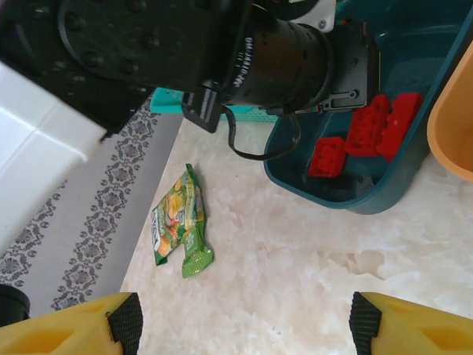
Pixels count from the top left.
- In the frame, which way do you look from the dark teal tub @ [423, 35] to find the shallow orange plastic tub @ [463, 114]: down or up?
[a] up [b] down
- [b] down
- Assuming the gripper stays put, which way should the dark teal tub @ [423, 35] be moved to align with it? Choose left or right.
[a] right [b] left
- [b] left
- Would the shallow orange plastic tub @ [463, 114] need to be nudged right or left to be horizontally centred in the image?
[a] left [b] right
- [a] left
